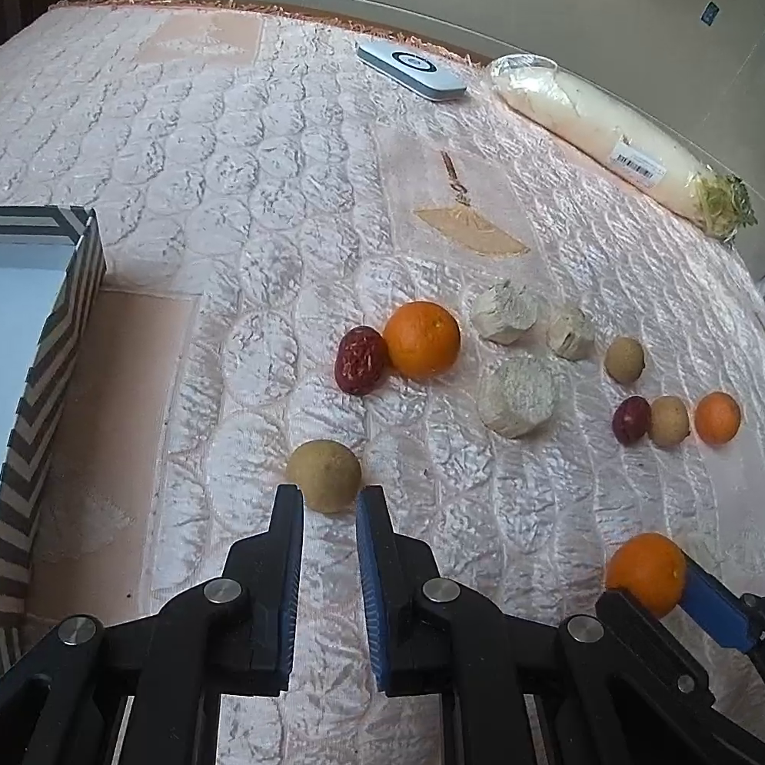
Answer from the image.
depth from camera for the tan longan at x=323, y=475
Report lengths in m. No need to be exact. About 0.15 m from the camera.
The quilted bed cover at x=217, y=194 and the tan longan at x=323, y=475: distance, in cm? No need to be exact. Somewhere around 16 cm.
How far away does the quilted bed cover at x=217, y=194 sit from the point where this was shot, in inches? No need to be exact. The camera is 9 in from the quilted bed cover at x=217, y=194.
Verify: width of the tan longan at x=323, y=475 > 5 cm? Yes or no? no
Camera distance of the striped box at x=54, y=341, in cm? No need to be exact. Roughly 14 cm from the viewpoint.
